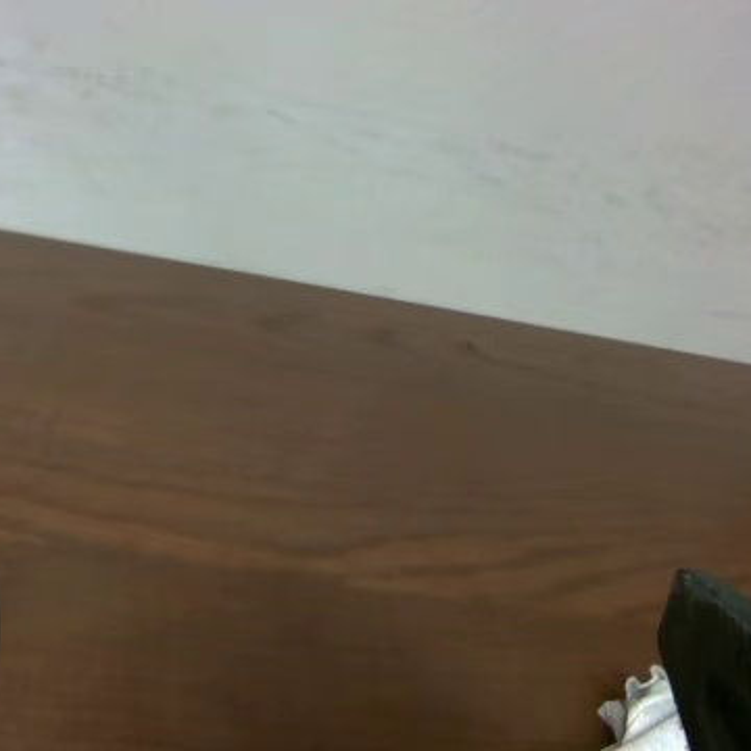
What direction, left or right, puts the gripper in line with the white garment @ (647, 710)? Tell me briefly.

Right, that's it.

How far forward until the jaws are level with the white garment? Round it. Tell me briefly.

0.10 metres or so.

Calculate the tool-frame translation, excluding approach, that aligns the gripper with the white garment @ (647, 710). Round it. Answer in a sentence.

It's 0.12 metres to the right and 0.14 metres down in the gripper's frame.

